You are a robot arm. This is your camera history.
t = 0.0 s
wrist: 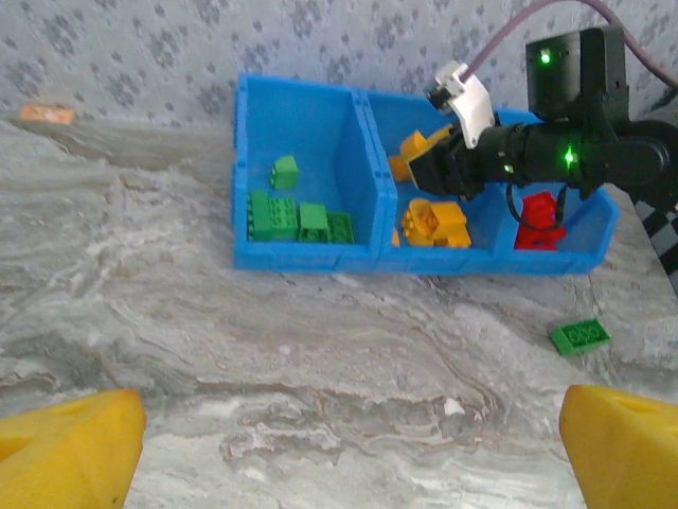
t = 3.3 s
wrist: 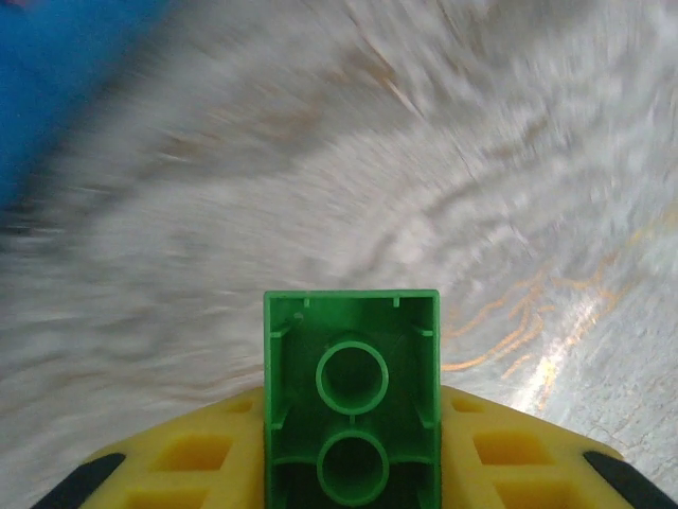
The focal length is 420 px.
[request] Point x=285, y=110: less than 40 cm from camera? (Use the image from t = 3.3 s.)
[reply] Yes
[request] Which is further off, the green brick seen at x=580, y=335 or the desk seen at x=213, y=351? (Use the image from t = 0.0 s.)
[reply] The green brick
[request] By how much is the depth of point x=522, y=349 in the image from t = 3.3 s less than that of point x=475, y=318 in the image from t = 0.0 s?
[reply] 30.0 cm
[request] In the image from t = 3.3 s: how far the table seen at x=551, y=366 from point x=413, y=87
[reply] About 15.0 cm
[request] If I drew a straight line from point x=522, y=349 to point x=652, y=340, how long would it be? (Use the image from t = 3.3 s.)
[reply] About 6.4 cm
